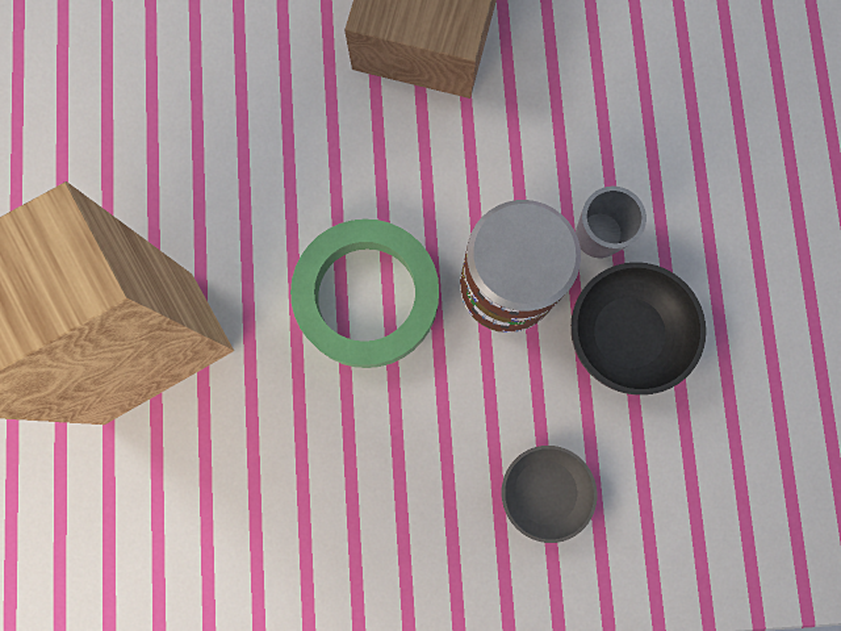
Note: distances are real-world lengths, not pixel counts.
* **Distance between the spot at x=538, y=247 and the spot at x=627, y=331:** 0.142m
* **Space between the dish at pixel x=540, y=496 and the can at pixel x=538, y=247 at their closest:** 0.087m
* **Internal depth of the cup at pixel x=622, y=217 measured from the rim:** 0.045m
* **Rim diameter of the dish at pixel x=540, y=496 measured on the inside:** 0.065m
